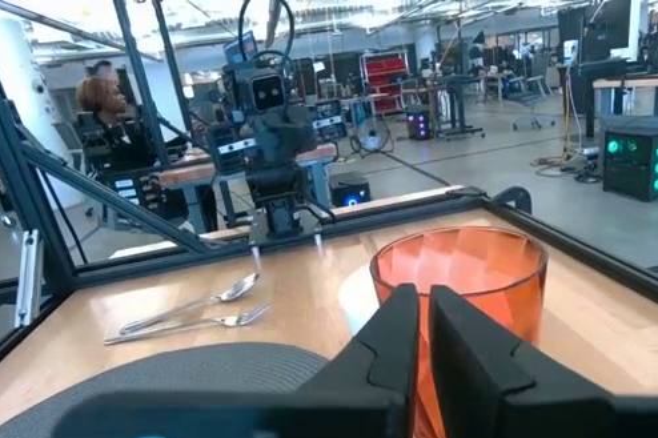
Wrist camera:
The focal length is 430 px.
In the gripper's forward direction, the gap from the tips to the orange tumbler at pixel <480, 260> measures 13cm.
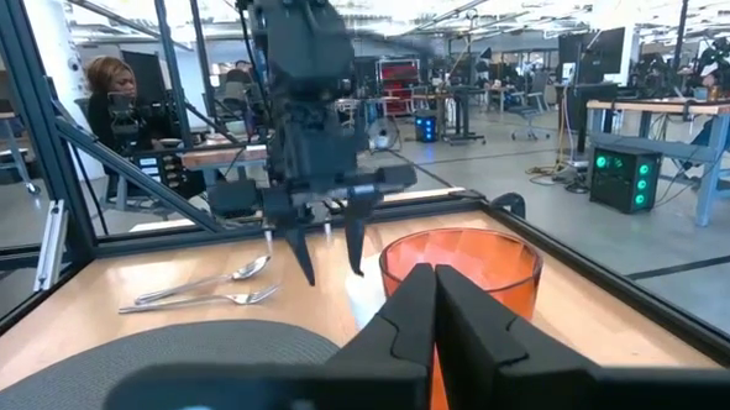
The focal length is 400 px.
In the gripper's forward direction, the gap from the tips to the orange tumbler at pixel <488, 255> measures 13cm.
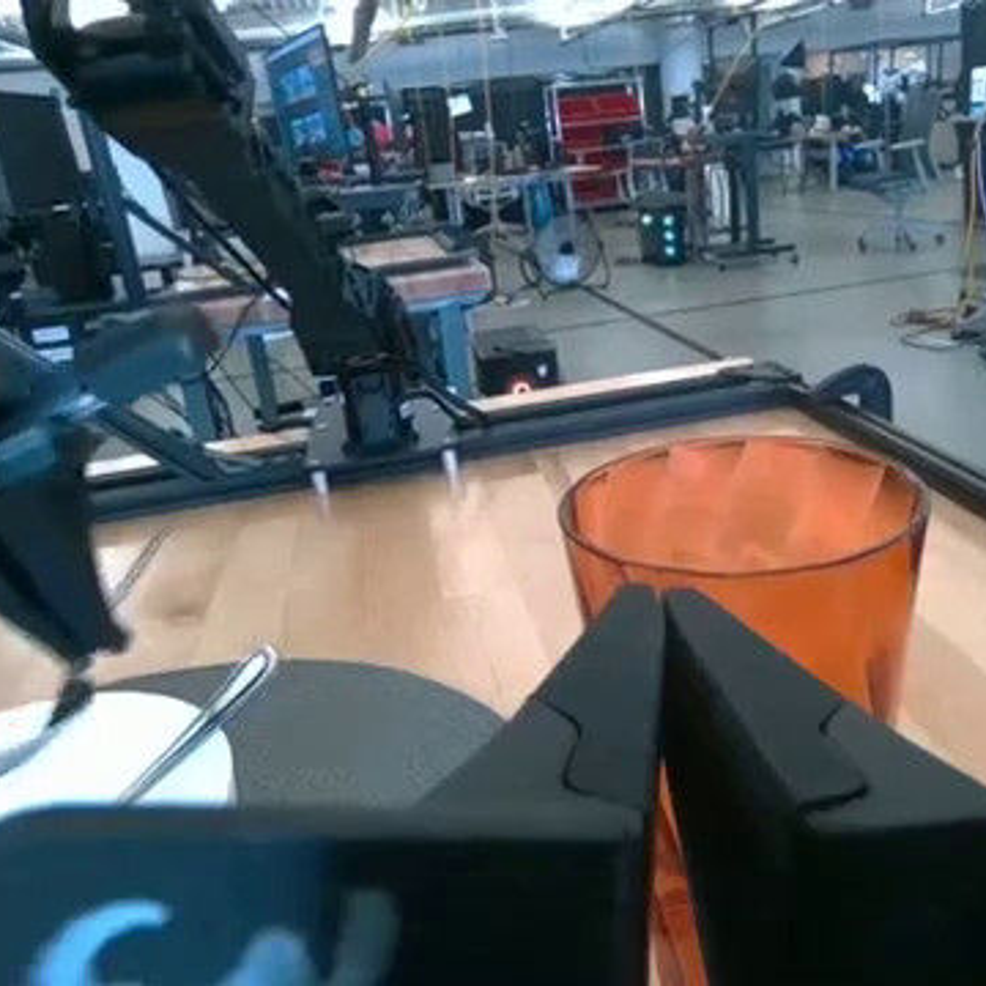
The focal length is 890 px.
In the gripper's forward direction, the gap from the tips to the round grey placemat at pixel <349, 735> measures 28cm.
